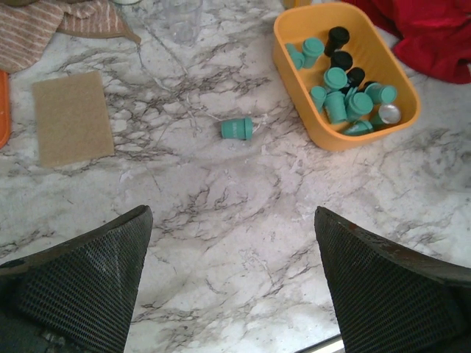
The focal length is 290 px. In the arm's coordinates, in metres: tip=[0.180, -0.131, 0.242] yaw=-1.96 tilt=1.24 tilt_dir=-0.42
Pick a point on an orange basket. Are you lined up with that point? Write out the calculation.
Orange basket: at (298, 23)
Where the gripper would land if lowered straight down: (215, 256)
Gap right in the picture ~ 0.128 m
Gap up in the picture ~ 0.370 m
Picture right, in the arm's axes = (cos(yaw), sin(yaw)) = (cos(-1.96), sin(-1.96)) = (-0.379, -0.925)
Picture up, in the arm's axes = (-sin(yaw), cos(yaw)) = (0.925, -0.379)
Move = gap right * picture right + gap up * picture up = 0.128 * (-0.379, -0.925) + 0.370 * (0.925, -0.379) = (0.294, -0.259) m
Goal = tip + move = (0.180, -0.131) + (0.294, -0.259) = (0.474, -0.390) m
Distance to move = sqrt(0.294**2 + (-0.259)**2) = 0.392 m
Lined up (within 0.02 m)? 0.392 >= 0.02, so no
